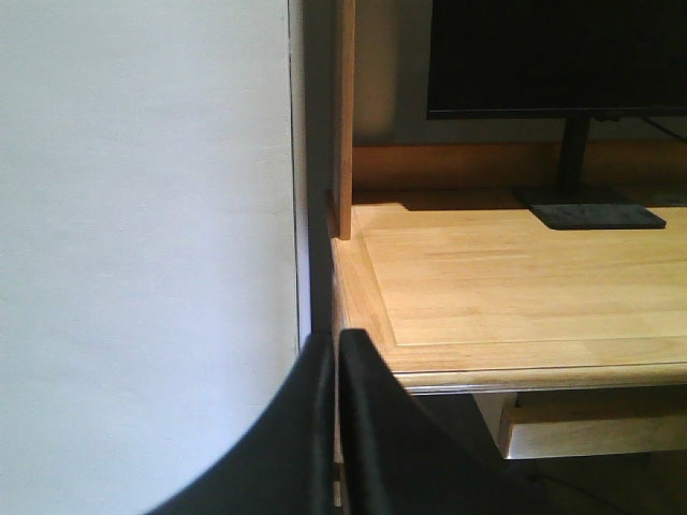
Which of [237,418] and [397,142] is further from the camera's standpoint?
[397,142]

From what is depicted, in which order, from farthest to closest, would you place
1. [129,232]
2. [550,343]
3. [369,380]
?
[129,232]
[550,343]
[369,380]

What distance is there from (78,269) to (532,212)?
67.6cm

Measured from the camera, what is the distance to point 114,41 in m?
0.63

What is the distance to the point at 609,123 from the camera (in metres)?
0.97

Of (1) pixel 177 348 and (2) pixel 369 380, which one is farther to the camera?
(1) pixel 177 348

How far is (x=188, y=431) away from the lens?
0.86 meters

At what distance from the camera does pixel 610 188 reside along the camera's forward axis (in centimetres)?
92.1

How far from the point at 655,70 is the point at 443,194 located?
1.160 ft

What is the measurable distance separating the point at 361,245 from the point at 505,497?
67.2 centimetres

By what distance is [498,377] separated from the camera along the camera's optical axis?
18.60 inches

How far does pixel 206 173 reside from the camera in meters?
0.70

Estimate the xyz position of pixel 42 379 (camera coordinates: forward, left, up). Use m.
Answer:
(0.805, 0.436, -0.218)

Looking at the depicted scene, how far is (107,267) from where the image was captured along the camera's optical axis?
74.3cm

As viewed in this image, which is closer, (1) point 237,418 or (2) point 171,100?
(2) point 171,100

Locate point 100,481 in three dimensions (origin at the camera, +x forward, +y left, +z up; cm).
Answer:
(88.6, 38.4, -40.9)

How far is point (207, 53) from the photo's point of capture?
0.64 m

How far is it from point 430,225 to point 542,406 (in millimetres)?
330

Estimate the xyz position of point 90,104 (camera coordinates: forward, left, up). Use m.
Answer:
(0.654, 0.295, 0.159)

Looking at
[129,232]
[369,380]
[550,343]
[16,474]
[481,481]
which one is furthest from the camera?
[16,474]

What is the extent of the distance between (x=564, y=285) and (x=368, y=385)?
1.928 feet

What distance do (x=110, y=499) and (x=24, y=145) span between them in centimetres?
60.6

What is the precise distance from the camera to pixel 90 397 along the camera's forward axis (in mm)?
822
